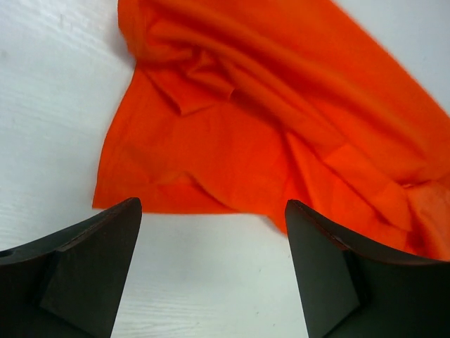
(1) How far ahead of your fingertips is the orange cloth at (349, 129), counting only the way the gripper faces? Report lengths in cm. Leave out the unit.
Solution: 14.2
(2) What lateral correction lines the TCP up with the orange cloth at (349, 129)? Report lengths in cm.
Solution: right by 14.2
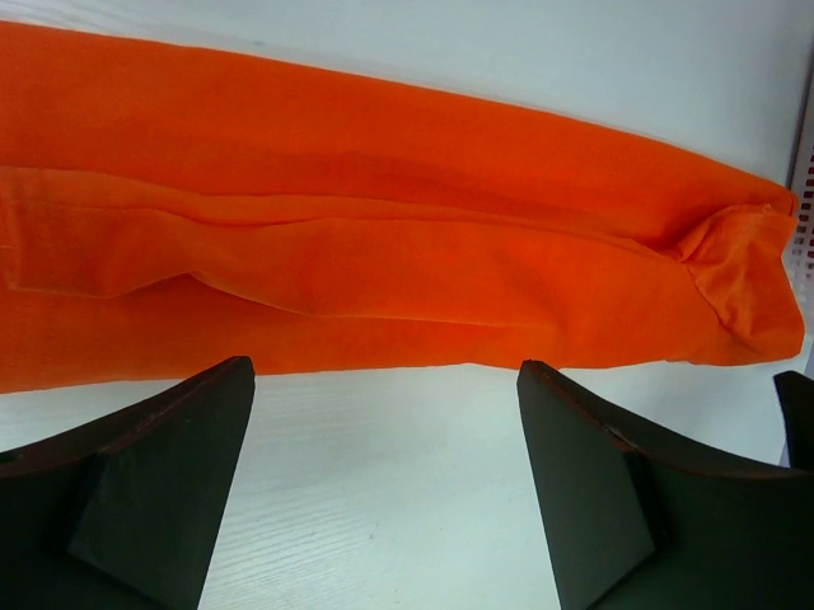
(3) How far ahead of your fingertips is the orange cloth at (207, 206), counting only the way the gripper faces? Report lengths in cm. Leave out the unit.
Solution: 5.8
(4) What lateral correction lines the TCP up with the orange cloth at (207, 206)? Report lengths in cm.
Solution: left by 6.3
